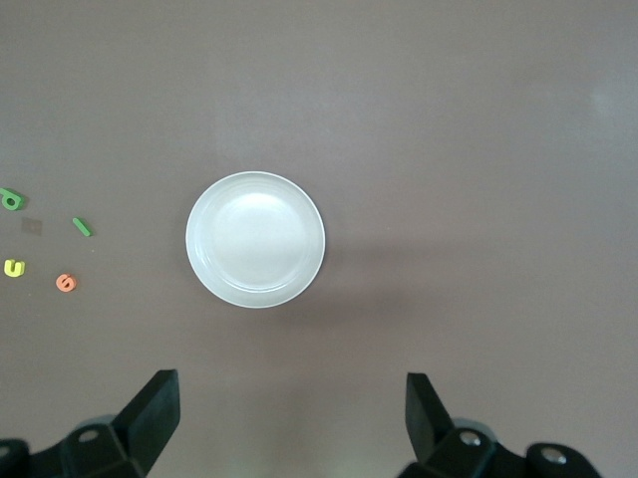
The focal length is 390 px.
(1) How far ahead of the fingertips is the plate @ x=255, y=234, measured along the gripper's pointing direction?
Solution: 0.413 meters
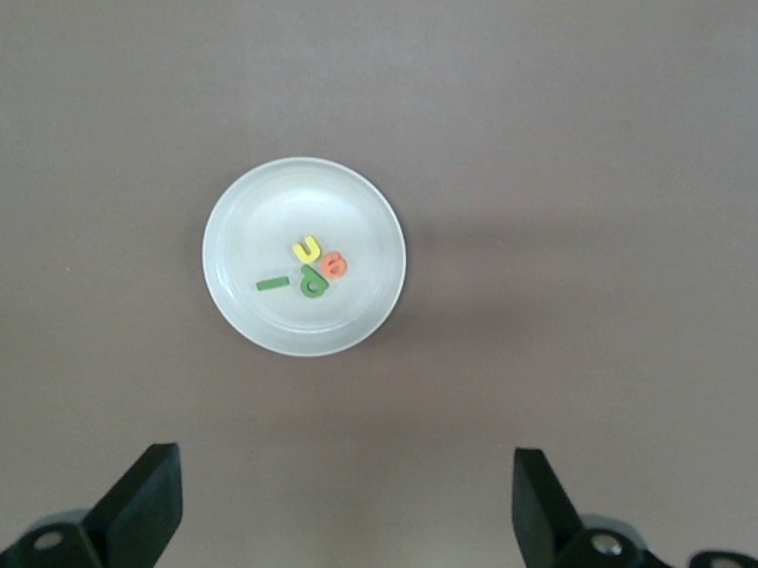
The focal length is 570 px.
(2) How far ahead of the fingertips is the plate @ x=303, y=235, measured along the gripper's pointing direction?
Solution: 0.411 meters
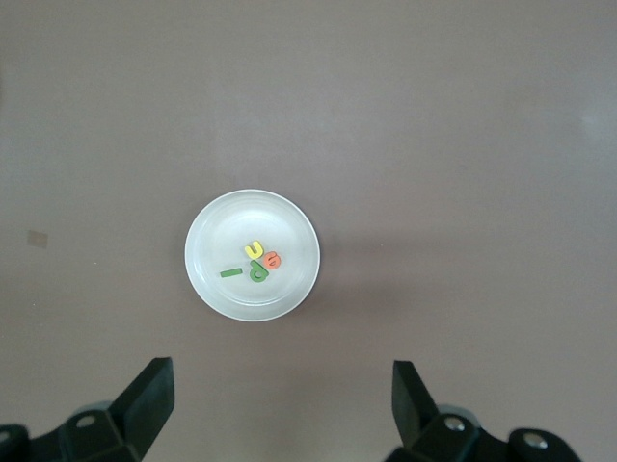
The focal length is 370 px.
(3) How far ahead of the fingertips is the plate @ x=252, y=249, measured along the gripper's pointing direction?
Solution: 0.402 meters
